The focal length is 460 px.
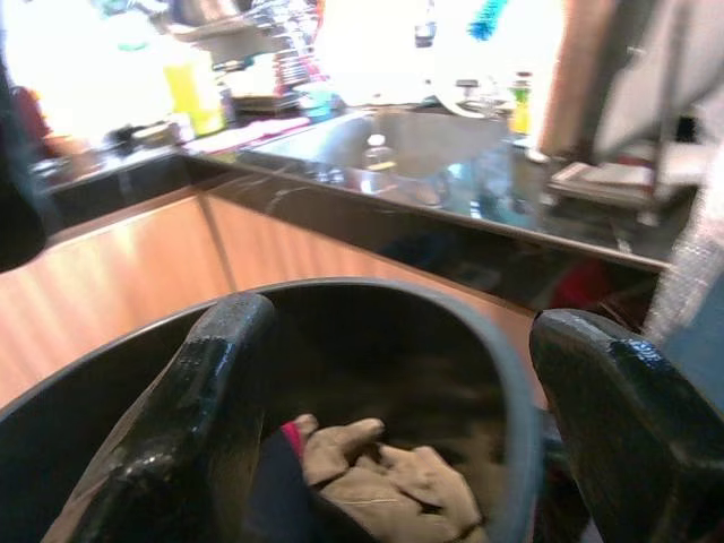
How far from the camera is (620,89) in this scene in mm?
363

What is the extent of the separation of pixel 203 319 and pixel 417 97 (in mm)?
1224

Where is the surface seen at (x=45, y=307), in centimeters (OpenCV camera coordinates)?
(-73.5, 8.3, 100.3)

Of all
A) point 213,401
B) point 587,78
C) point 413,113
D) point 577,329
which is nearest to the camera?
point 213,401

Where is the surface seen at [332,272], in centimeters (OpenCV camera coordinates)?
(-7.3, 0.3, 85.8)

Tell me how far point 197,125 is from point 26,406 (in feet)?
3.643

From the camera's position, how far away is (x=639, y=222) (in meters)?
0.441

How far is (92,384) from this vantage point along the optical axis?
314 millimetres

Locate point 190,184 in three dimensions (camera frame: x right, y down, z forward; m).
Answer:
(-0.453, -0.215, 1.127)

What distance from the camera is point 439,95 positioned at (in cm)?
106.9

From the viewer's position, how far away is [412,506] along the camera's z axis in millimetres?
298

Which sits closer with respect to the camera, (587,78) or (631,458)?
(631,458)

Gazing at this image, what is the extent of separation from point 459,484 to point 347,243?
0.542 metres

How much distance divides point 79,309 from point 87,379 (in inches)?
34.81

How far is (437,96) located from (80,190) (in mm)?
840

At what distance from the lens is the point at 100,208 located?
1015 millimetres

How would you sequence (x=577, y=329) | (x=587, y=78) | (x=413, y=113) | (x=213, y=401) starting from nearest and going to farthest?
(x=213, y=401)
(x=577, y=329)
(x=587, y=78)
(x=413, y=113)

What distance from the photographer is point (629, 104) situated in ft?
1.244

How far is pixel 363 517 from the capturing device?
29.4cm

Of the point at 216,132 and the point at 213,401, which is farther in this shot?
the point at 216,132

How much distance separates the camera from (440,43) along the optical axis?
1.087 meters

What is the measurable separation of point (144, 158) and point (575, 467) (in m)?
1.159

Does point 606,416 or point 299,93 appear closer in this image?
point 606,416
